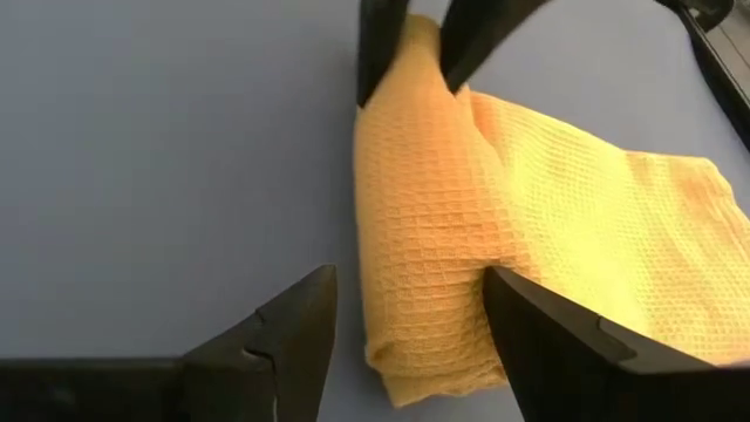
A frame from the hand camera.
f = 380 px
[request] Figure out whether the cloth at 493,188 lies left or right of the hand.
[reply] right
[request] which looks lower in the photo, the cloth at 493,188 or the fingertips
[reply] the fingertips
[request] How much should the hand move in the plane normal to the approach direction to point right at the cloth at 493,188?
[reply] right by 25 mm / up by 22 mm
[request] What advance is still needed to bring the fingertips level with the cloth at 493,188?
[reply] 14 mm
